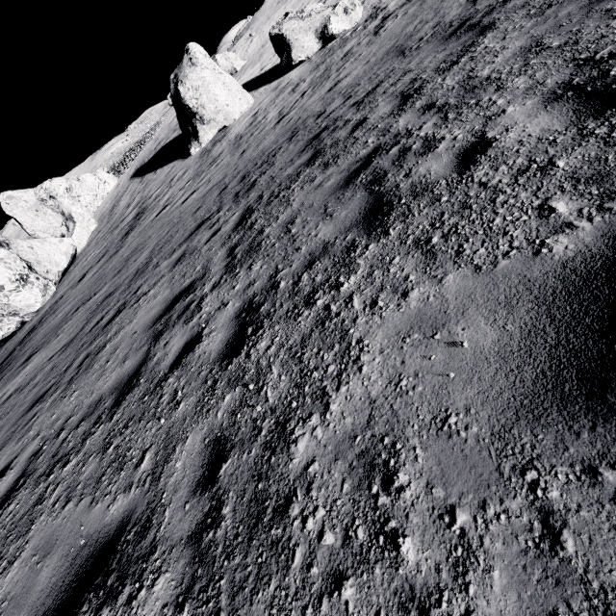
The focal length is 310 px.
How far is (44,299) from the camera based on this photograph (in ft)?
70.8

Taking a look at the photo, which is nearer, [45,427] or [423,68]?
[45,427]

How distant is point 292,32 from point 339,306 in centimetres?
2544

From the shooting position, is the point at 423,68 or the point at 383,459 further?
the point at 423,68

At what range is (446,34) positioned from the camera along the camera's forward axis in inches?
308

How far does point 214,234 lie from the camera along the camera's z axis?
7.48 metres

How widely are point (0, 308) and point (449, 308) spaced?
2777 cm

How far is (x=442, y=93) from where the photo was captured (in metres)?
5.07

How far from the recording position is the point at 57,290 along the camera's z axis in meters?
22.1

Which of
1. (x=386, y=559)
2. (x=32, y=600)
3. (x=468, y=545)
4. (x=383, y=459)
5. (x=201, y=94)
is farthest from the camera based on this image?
(x=201, y=94)

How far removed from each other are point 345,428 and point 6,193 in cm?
4998

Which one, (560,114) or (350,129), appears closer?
(560,114)

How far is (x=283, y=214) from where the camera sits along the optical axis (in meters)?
5.56

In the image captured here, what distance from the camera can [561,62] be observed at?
3551mm

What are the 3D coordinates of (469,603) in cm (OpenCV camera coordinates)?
(62, 114, 119)

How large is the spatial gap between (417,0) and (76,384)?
20.7m

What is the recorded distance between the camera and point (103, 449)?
3615 millimetres

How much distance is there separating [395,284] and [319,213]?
2.43m

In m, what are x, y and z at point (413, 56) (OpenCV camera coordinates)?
(2.82, -6.73, 8.23)

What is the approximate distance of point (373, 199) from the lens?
12.8 ft

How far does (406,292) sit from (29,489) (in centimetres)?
534

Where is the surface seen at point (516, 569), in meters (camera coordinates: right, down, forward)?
(0.80, 1.00, 1.18)

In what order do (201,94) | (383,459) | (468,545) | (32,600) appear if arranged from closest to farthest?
(468,545)
(383,459)
(32,600)
(201,94)
